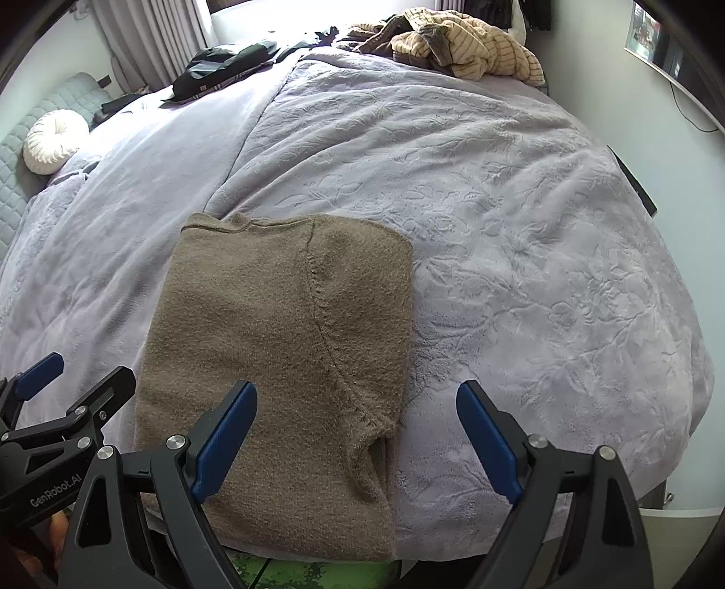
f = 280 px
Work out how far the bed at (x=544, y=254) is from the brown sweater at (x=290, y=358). 271 millimeters or so.
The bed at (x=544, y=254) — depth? About 246 millimeters from the camera.
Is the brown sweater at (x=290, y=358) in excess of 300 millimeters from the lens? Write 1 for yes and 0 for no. 0
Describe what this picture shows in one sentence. A folded brown knit garment lies on a bed with a pale grey cover, with black and blue gripper jaws in the foreground and more clothes piled at the far side of the bed.
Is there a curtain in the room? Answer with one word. Yes
